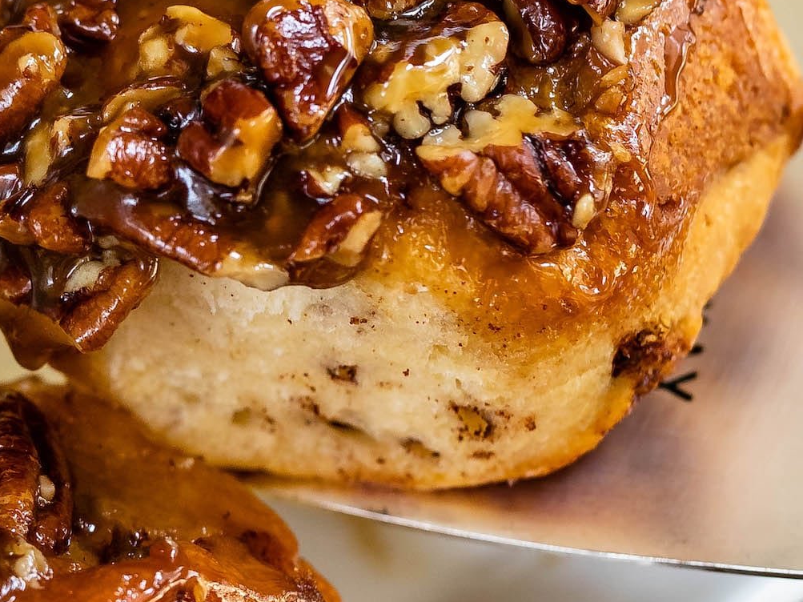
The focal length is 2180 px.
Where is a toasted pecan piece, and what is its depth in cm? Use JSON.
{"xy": [523, 173], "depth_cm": 21.3}
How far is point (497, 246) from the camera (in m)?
0.218
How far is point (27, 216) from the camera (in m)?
0.216
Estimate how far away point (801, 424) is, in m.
0.245
